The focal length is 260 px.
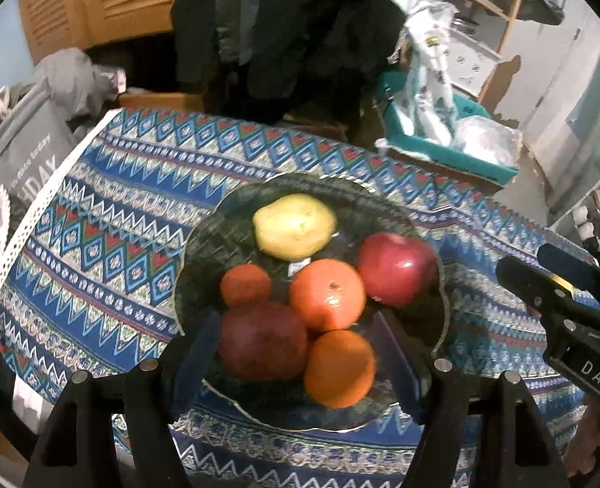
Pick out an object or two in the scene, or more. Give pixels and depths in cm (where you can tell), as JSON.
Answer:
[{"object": "glass plate", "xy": [437, 330]}, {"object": "dark red fruit", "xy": [260, 339], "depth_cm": 16.9}, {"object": "teal bin", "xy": [445, 153], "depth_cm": 43.5}, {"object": "red apple", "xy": [396, 268], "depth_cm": 20.8}, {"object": "small orange fruit", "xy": [245, 284], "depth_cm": 21.4}, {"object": "yellow pear", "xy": [294, 225], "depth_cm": 22.9}]

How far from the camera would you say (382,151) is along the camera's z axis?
46.9 cm

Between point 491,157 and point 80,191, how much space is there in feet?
2.56

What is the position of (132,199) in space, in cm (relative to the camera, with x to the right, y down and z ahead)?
(-21.0, -5.5, 27.7)

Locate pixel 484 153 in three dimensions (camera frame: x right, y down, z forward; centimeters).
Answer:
(42.5, -20.7, 46.5)

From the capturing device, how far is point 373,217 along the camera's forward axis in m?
0.27

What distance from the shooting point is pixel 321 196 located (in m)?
0.28

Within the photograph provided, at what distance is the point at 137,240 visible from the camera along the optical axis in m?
0.26

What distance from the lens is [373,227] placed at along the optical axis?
274 millimetres

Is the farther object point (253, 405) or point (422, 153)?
point (422, 153)

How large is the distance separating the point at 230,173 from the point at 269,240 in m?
0.13

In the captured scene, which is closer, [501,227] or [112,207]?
[112,207]

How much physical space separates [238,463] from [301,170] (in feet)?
1.06

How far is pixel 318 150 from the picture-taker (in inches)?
12.96

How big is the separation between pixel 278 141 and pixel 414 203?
198 millimetres

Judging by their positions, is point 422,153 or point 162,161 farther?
point 422,153

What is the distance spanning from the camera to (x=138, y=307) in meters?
0.22

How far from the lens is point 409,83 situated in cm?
44.0
